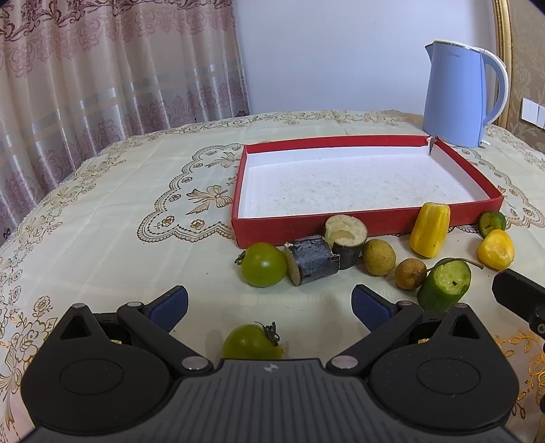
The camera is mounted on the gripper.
camera-to-green tomato at [264, 266] distance	18.7 cm
the green tomato at [264, 266] width, estimated	3.4 cm
